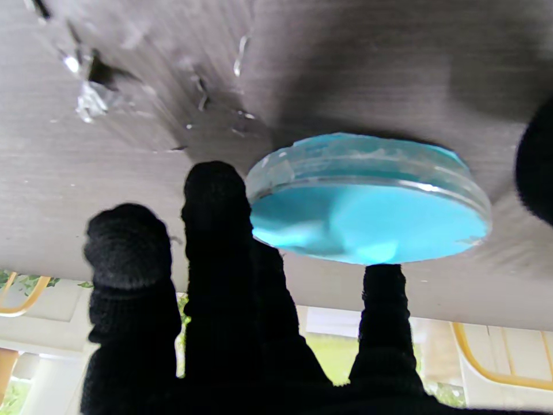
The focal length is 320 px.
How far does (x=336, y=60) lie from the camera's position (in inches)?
2.69

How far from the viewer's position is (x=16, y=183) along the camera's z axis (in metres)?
0.158

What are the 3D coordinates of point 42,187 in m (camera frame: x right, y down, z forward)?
(-0.119, -0.010, 0.158)

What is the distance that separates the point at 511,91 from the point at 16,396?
668 millimetres

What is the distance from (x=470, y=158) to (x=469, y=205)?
0.047ft

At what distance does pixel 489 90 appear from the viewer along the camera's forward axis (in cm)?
7.1

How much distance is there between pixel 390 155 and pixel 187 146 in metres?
0.065

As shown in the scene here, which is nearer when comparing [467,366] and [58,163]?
[58,163]

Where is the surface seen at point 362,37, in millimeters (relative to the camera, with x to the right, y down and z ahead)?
(17, -34, 63)

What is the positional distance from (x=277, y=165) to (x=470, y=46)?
0.057m

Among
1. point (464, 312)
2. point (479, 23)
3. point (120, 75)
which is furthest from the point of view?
point (464, 312)

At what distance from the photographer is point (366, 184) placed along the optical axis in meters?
0.089

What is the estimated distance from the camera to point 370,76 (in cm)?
7.2

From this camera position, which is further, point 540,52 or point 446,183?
point 446,183

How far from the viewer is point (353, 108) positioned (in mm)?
81

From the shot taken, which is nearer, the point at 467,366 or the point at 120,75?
the point at 120,75

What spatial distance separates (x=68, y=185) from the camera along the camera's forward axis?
0.500 ft

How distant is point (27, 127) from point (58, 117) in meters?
0.019

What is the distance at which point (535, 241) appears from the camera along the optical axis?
0.145 meters

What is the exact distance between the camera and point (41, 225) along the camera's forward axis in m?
0.225

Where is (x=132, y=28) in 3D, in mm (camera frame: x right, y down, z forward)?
(-31, -38, 66)

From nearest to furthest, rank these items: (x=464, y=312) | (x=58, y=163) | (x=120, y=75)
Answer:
(x=120, y=75), (x=58, y=163), (x=464, y=312)

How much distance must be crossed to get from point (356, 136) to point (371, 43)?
1.26 inches
